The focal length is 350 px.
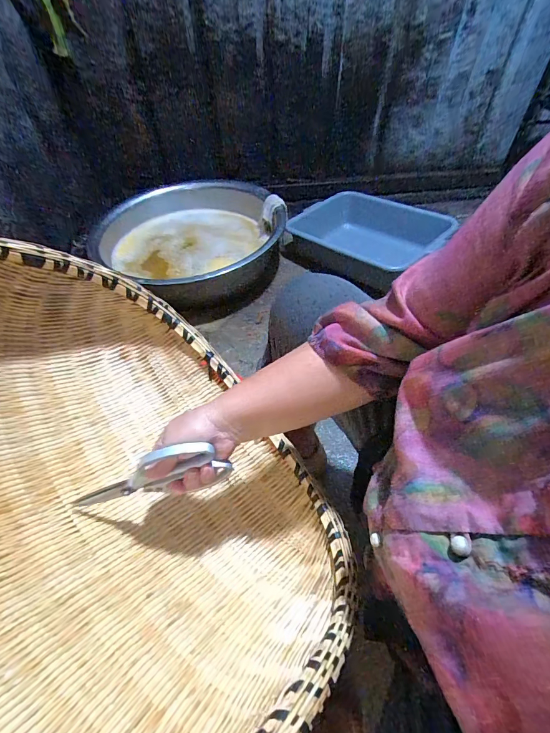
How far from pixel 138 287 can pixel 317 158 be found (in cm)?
113.6

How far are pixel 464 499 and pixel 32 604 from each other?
0.41 m

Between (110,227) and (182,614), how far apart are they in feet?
4.48

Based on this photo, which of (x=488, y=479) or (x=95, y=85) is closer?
(x=488, y=479)

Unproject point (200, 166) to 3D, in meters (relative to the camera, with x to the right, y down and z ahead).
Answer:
(-0.336, -0.900, 1.584)

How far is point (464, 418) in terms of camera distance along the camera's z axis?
220mm

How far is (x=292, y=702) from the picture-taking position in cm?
24.3

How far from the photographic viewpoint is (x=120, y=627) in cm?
36.3

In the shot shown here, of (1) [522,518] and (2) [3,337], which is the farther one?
(2) [3,337]

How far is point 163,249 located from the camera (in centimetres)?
131.9

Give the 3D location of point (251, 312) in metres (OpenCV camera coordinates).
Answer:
(-0.079, -0.183, 1.192)

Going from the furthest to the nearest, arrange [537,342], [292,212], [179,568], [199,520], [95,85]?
[292,212] > [95,85] > [199,520] > [179,568] > [537,342]

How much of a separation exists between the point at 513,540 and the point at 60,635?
1.297 feet

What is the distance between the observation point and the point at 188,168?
1.57m

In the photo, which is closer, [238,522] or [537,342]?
[537,342]

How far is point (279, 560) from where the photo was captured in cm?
48.5

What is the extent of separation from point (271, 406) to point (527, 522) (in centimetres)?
24.1

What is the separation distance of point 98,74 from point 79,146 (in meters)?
0.25

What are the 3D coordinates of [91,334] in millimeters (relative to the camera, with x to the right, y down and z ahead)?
(-297, -52, 571)

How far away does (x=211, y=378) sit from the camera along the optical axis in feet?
1.93

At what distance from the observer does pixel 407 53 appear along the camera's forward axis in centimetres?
106.9

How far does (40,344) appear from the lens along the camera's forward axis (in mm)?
520

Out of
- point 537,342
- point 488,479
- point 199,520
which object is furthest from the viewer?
point 199,520
